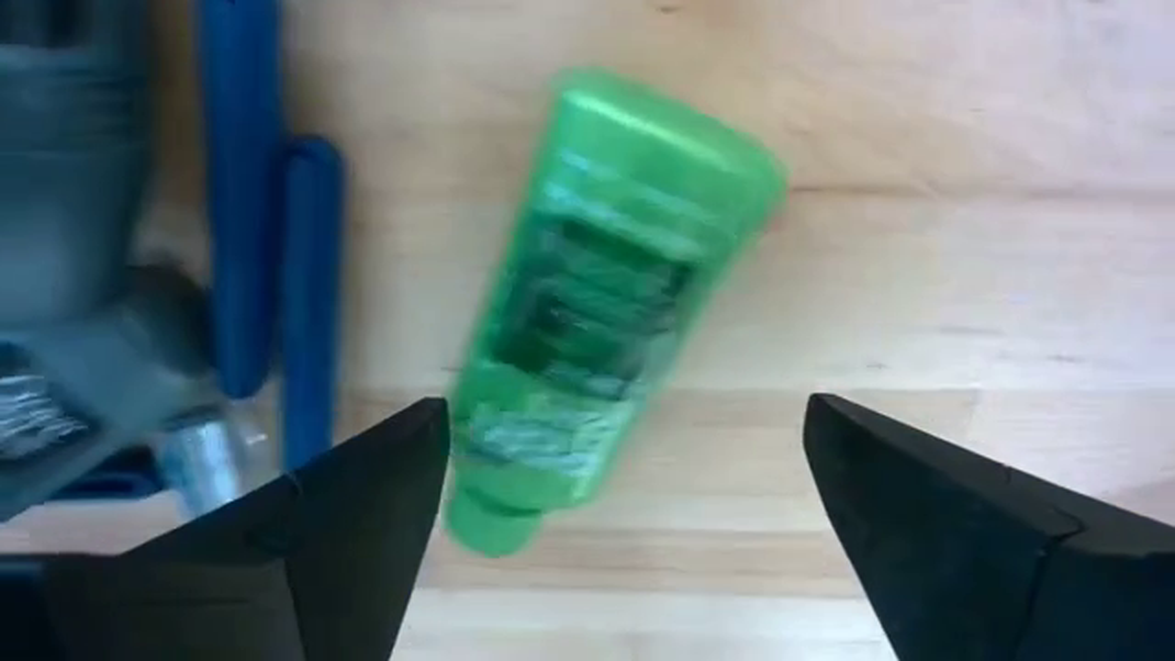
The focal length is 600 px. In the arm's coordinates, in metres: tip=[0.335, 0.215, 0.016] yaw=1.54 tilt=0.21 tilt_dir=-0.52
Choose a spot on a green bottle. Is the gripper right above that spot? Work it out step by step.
Green bottle: pixel (606, 314)
Going straight down, the gripper lands at: (643, 413)
Gap right in the image ≈ -0.007 m
Gap up in the image ≈ 0.022 m
Image right, in the arm's axes = (cos(yaw), sin(yaw)) = (cos(1.54), sin(1.54)) = (0.031, 1.000)
Image up, in the arm's axes = (-sin(yaw), cos(yaw)) = (-1.000, 0.031)
Move = gap right × image right + gap up × image up = -0.007 × (0.031, 1.000) + 0.022 × (-1.000, 0.031) = (-0.022, -0.006) m
New position = tip + move = (0.335, 0.215) + (-0.022, -0.006) = (0.313, 0.209) m
Distance to move = √((-0.022)² + (-0.006)²) = 0.023 m
Lined up (within 0.02 m)? 0.023 ≥ 0.02, so no
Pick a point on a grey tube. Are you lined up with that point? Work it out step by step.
Grey tube: pixel (76, 368)
Going straight down, the gripper lands at: (643, 413)
Gap right in the image ≈ -0.107 m
Gap up in the image ≈ 0.008 m
Image right, in the arm's axes = (cos(yaw), sin(yaw)) = (cos(1.54), sin(1.54)) = (0.031, 1.000)
Image up, in the arm's axes = (-sin(yaw), cos(yaw)) = (-1.000, 0.031)
Move = gap right × image right + gap up × image up = -0.107 × (0.031, 1.000) + 0.008 × (-1.000, 0.031) = (-0.011, -0.107) m
New position = tip + move = (0.335, 0.215) + (-0.011, -0.107) = (0.324, 0.108) m
Distance to move = √((-0.011)² + (-0.107)²) = 0.108 m
Lined up (within 0.02 m)? 0.108 ≥ 0.02, so no
